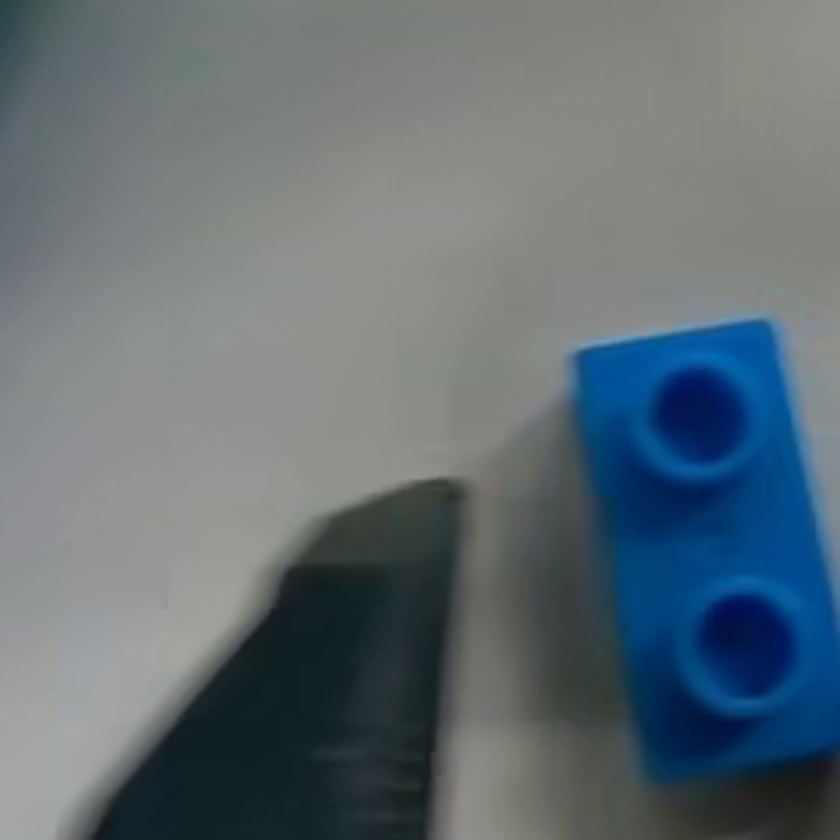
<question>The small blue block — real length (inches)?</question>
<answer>1.2</answer>
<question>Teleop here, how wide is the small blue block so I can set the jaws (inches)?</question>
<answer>0.6</answer>
